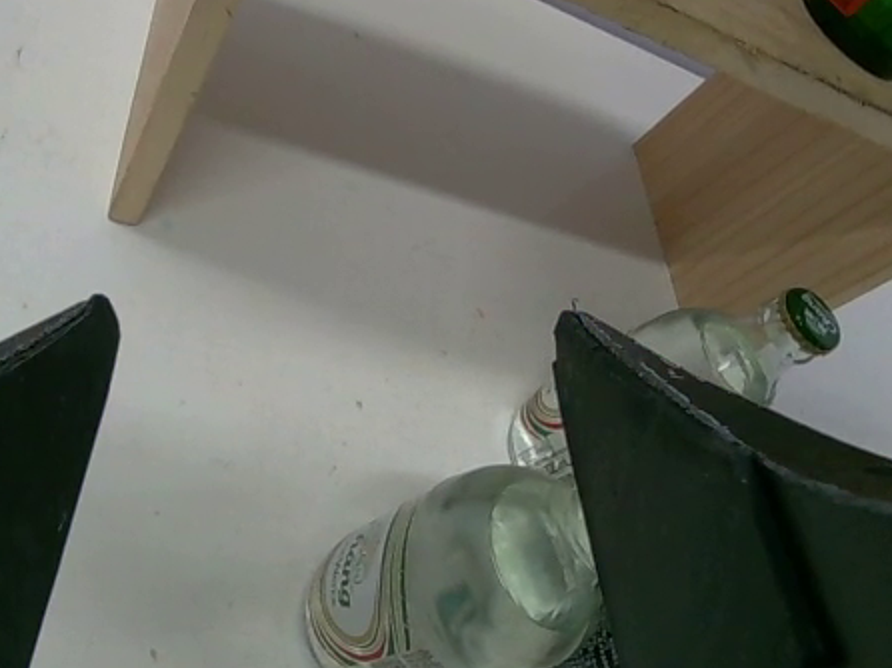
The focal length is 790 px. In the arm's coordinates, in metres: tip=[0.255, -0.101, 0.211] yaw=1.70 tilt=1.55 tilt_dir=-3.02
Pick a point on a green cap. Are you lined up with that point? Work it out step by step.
Green cap: pixel (811, 323)
Going straight down, the gripper lands at: (96, 570)
Gap right in the picture ~ 0.213 m
Gap up in the picture ~ 0.079 m
Picture right, in the arm's axes = (cos(yaw), sin(yaw)) = (cos(1.70), sin(1.70)) = (-0.129, 0.992)
Picture up, in the arm's axes = (-sin(yaw), cos(yaw)) = (-0.992, -0.129)
Move = gap right * picture right + gap up * picture up = 0.213 * (-0.129, 0.992) + 0.079 * (-0.992, -0.129) = (-0.106, 0.201) m
Target = tip + move = (0.255, -0.101) + (-0.106, 0.201) = (0.149, 0.100) m
Length of the move = sqrt((-0.106)**2 + 0.201**2) = 0.227 m
Lined up (within 0.02 m)? 0.227 >= 0.02, so no
